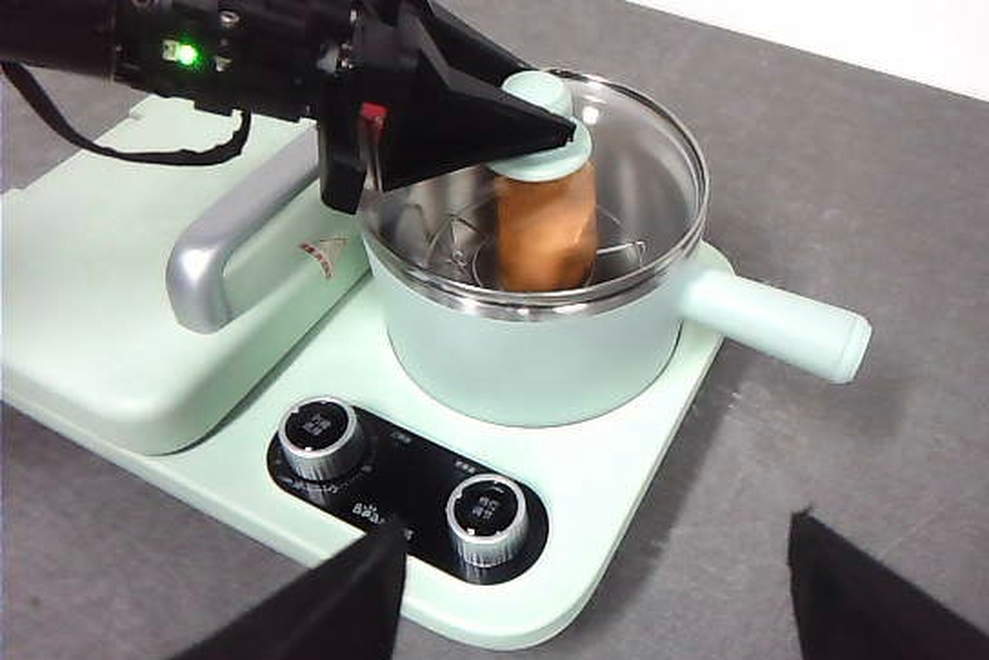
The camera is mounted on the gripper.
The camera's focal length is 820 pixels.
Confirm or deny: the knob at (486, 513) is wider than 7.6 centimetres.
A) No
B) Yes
A)
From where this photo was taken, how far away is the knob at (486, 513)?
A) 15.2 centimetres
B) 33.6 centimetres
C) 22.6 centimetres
B)
